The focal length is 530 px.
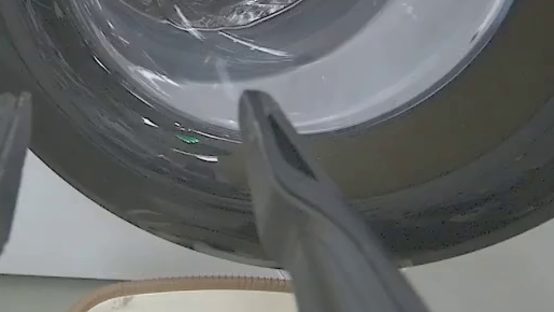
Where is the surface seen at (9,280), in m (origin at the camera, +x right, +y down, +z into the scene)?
(-0.324, 0.158, 0.617)

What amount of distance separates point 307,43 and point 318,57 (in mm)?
18

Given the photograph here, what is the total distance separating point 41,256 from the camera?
587 mm

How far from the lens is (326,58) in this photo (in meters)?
0.520

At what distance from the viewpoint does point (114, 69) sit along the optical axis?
45.4 centimetres

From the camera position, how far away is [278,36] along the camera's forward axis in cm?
51.7

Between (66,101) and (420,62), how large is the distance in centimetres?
31.6

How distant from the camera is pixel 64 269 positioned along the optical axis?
60.9 cm

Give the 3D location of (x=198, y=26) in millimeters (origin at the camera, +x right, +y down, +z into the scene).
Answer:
(-73, -122, 495)

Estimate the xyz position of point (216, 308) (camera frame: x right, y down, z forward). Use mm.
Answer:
(-62, 150, 547)

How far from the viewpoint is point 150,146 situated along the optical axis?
1.502ft

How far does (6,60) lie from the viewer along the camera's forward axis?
38.9 cm

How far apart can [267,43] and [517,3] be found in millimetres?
204

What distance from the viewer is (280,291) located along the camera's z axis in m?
0.552

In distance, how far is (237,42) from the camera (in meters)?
0.513
